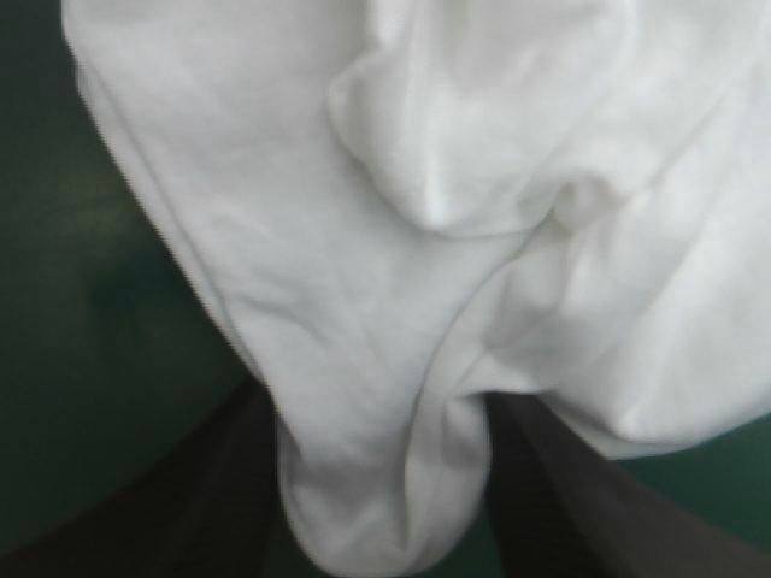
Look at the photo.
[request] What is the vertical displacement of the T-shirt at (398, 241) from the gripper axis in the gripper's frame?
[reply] 3.8 centimetres up.
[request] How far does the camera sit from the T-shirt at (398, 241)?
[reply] 10.5 centimetres.
